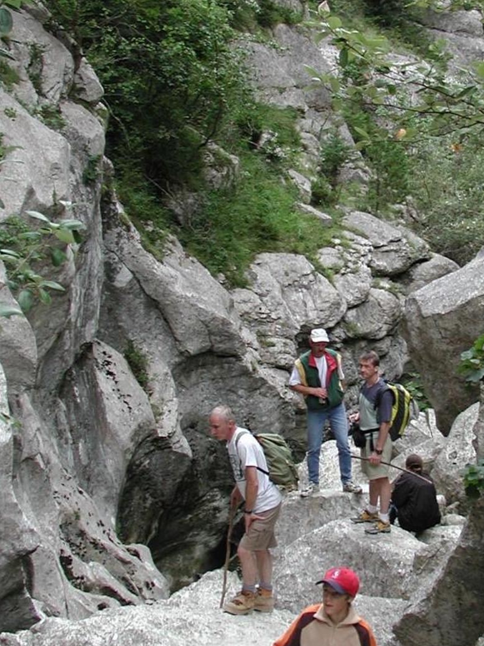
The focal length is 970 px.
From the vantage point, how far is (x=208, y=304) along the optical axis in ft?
53.9

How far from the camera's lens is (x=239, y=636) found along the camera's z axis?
7543 mm

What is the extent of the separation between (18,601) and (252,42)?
60.3ft

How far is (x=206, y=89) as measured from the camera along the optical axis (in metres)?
18.1

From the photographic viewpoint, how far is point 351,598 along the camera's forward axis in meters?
5.44

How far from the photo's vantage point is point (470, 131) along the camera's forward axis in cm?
562

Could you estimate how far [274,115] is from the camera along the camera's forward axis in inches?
976

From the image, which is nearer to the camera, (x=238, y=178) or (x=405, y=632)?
(x=405, y=632)

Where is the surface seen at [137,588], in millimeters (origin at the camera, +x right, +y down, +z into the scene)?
(-1224, 3122, 11625)

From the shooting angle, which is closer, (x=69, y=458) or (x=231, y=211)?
(x=69, y=458)

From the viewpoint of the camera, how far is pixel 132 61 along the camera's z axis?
1747cm

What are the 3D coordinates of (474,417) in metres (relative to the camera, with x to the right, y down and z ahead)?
(3.04, 1.22, 12.54)

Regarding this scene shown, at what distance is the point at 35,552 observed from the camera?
8.51m

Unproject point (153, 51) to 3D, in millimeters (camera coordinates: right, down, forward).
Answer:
(-1531, -4750, 17084)

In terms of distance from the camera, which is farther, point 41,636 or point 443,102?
point 41,636

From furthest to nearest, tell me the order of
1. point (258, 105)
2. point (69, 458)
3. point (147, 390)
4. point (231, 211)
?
1. point (258, 105)
2. point (231, 211)
3. point (147, 390)
4. point (69, 458)

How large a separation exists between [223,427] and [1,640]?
2.28 m

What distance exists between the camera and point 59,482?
1089 centimetres

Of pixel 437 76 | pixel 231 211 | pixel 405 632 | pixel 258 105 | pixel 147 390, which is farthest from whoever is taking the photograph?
pixel 258 105

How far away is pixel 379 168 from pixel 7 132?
16658 millimetres

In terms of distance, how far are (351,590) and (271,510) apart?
103 inches

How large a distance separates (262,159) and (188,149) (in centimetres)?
395

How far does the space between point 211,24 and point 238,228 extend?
13.5 feet
